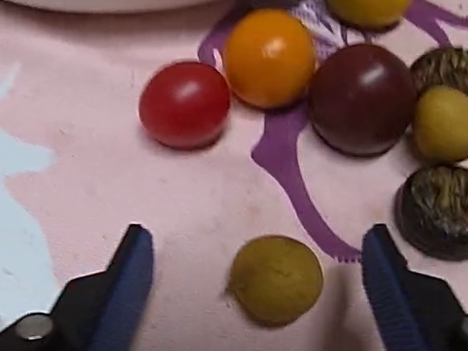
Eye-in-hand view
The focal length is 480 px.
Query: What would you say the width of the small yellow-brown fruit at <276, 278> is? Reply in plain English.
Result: The span of the small yellow-brown fruit at <276, 278> from edge to edge is 1.0 inches.
